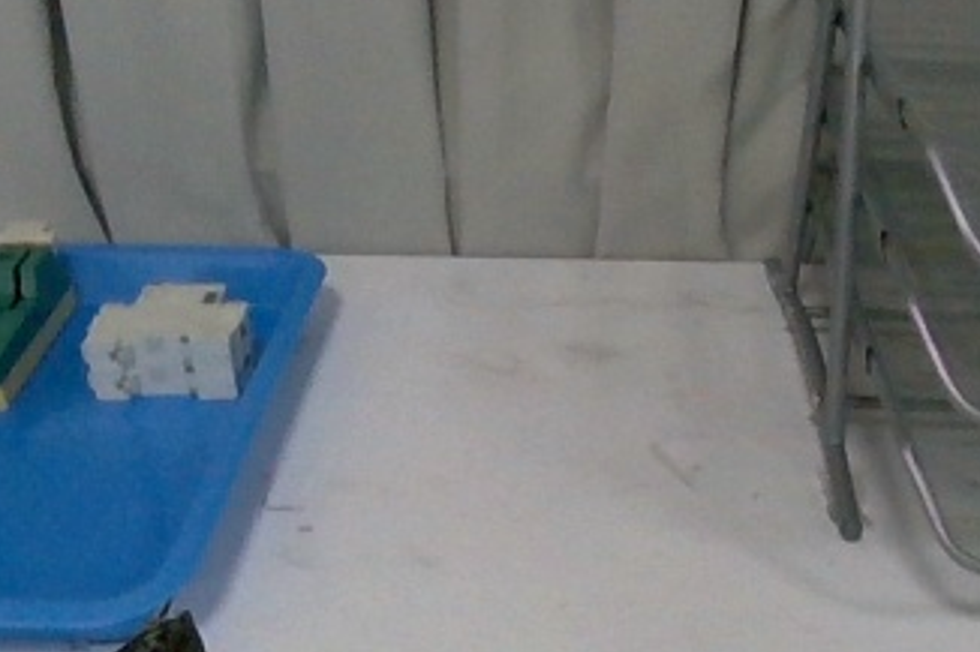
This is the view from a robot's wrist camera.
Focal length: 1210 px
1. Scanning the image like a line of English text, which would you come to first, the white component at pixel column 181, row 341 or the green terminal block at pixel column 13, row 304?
the green terminal block
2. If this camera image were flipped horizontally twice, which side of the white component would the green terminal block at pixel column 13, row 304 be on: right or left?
left
